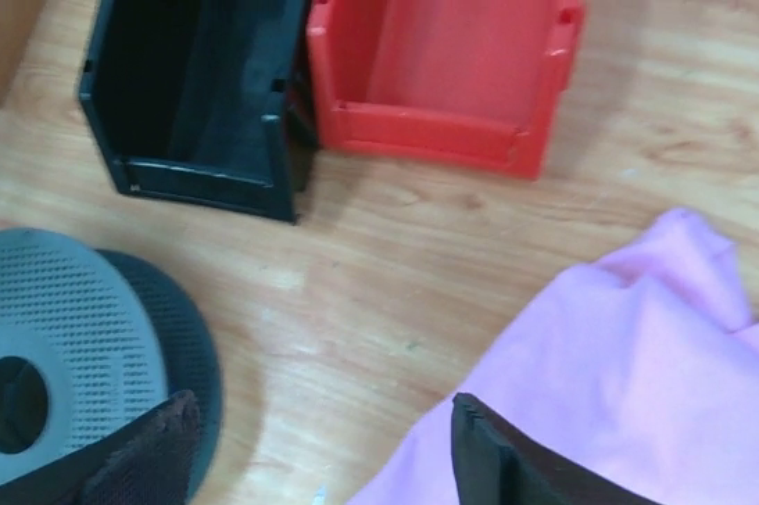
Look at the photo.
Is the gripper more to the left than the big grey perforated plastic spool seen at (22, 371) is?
no
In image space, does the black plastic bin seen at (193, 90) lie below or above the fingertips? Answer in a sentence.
In the picture, the black plastic bin seen at (193, 90) is above the fingertips.
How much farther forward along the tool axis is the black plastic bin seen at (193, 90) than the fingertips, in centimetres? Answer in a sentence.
The approach-axis offset between the TCP and the black plastic bin seen at (193, 90) is 28.7 cm.
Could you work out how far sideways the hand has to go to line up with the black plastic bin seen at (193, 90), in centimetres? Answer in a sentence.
Centering the tool tip on the black plastic bin seen at (193, 90) calls for a sideways translation of 9.7 cm to the left.
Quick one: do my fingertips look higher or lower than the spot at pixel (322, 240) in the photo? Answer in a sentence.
The fingertips are lower in the photo.
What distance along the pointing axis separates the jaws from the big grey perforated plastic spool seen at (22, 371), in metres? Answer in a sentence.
The fingertips would come level with the big grey perforated plastic spool seen at (22, 371) after a forward move of 0.125 m.
